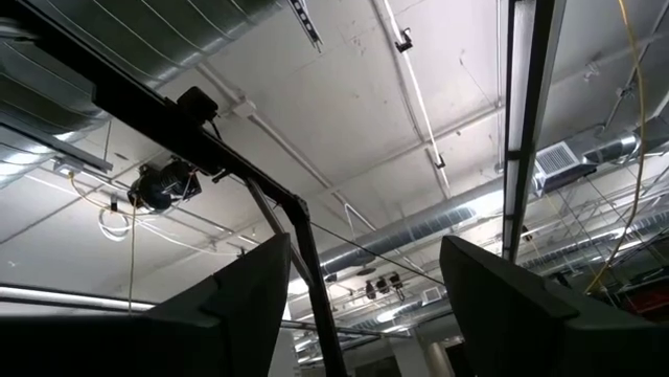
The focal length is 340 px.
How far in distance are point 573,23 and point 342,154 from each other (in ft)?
6.54

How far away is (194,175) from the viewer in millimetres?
2545

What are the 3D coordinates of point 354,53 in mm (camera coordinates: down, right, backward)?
(-891, 133, -2222)

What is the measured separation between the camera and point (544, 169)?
3.48m

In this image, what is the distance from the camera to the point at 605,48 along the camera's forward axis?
2765mm

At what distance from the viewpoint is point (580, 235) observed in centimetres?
602.7

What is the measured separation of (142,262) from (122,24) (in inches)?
117.31

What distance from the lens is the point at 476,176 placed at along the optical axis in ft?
12.79

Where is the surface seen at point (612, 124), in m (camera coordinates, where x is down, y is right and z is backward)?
(-0.716, 3.013, -3.652)

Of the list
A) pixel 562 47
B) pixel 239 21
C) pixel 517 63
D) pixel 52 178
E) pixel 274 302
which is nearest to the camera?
pixel 274 302

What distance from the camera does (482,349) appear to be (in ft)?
0.27

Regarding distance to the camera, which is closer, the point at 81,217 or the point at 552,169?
the point at 81,217

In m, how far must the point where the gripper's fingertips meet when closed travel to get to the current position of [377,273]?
5.98

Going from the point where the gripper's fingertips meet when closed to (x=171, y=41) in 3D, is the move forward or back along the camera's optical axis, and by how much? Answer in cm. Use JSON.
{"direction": "forward", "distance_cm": 122.2}

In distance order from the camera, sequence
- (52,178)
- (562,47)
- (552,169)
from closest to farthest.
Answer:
(52,178) → (562,47) → (552,169)

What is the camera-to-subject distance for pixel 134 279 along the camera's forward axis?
377.4 centimetres

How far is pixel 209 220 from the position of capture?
10.758 ft

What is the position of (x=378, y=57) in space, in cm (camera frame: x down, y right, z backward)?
(-89.4, 29.8, -228.1)

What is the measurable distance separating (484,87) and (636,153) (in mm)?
2269

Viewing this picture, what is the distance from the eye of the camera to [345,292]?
598.4cm

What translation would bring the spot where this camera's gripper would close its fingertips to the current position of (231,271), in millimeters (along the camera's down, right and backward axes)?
(0, -34, 33)

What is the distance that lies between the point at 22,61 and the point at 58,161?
124.9 centimetres

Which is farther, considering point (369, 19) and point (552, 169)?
point (552, 169)

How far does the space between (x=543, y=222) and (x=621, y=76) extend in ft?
9.40

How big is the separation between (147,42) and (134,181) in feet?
5.28

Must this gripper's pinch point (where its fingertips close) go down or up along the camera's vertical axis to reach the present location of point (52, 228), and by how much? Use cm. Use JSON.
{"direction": "down", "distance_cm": 30.4}

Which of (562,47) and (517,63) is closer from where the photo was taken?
(517,63)
